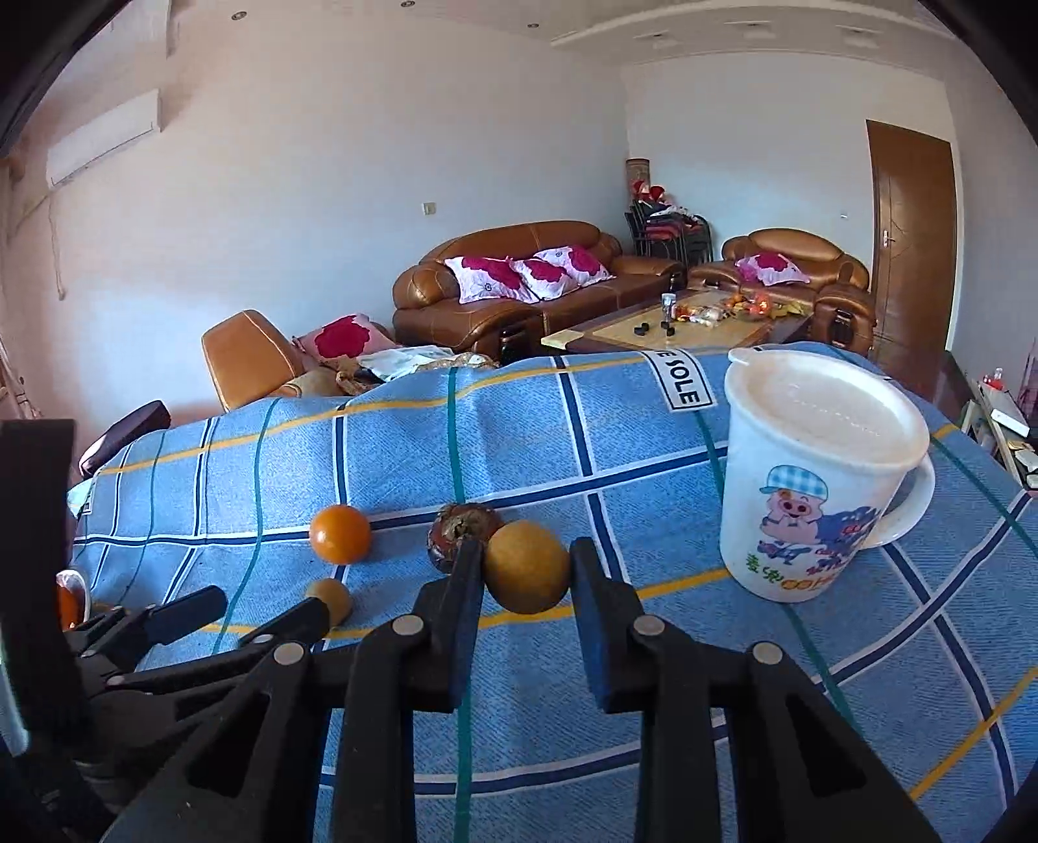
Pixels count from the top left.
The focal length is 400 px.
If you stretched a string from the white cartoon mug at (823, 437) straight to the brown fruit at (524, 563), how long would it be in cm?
roughly 11.0 centimetres
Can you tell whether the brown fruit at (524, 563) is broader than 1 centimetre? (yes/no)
yes
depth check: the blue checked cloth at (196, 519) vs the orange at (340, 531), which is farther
The blue checked cloth, it's more distant.
